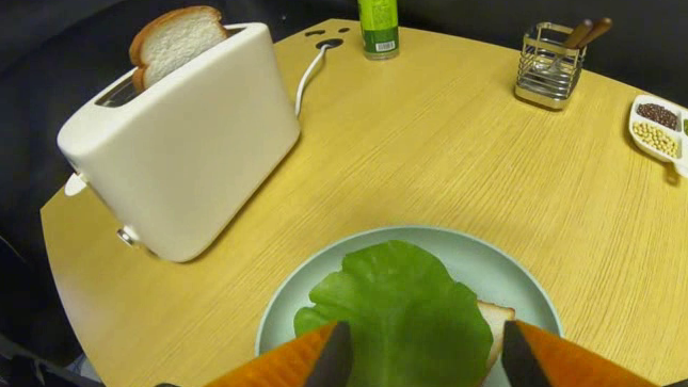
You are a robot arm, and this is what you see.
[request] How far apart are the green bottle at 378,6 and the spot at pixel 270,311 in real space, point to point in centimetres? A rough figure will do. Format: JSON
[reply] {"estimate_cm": 49}
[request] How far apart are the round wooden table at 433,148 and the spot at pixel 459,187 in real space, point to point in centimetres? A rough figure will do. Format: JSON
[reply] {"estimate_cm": 7}
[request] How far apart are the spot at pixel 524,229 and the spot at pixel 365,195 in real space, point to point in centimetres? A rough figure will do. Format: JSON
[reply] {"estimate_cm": 15}
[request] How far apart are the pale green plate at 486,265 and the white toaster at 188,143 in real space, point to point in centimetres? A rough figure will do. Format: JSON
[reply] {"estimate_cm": 25}
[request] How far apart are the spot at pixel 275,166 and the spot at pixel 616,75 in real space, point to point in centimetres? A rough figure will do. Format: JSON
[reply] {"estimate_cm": 57}
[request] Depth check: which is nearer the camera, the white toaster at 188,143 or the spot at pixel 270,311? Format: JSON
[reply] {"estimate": "spot at pixel 270,311"}
